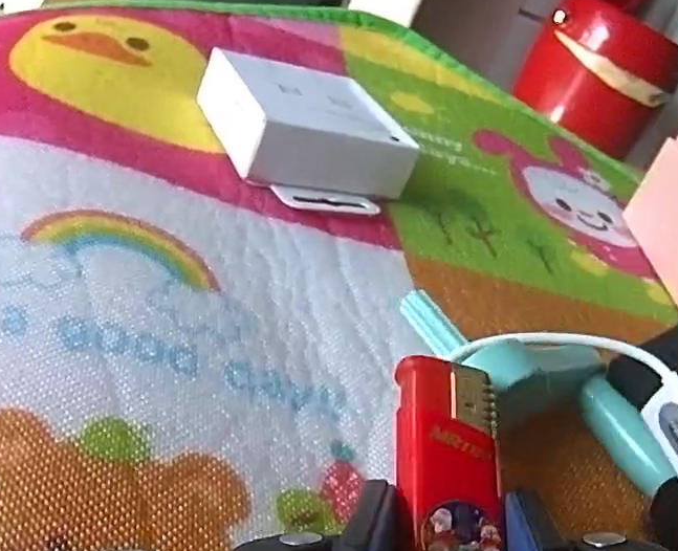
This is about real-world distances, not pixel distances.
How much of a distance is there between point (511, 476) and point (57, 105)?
198 millimetres

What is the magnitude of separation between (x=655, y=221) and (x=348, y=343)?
0.710 feet

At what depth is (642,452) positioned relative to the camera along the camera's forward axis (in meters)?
0.208

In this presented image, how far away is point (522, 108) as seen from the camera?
0.474 metres

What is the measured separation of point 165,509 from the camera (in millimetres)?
149

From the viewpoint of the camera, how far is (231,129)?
0.935 feet

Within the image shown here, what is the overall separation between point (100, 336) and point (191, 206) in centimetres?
7.8

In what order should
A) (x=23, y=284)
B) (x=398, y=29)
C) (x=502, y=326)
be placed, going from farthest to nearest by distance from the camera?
1. (x=398, y=29)
2. (x=502, y=326)
3. (x=23, y=284)

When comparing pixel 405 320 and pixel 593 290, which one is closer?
pixel 405 320

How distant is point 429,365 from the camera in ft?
0.550

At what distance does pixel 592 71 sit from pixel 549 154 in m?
0.832

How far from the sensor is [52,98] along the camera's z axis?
10.58 inches

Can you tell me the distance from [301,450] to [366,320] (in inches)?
2.53

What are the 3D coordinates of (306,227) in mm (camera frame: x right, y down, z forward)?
(-11, -16, 268)

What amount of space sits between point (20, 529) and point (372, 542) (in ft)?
0.219

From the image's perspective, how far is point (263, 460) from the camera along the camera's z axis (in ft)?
0.565

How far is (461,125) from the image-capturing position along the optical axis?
1.371 ft

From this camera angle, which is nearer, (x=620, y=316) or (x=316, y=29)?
(x=620, y=316)

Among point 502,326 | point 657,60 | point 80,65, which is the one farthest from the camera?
point 657,60

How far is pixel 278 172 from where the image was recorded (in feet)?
0.910

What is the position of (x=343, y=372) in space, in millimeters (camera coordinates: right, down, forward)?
(1, 26, 212)

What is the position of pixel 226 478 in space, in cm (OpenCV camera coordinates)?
(-2.5, 4.3, 16.3)

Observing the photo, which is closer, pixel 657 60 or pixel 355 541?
pixel 355 541
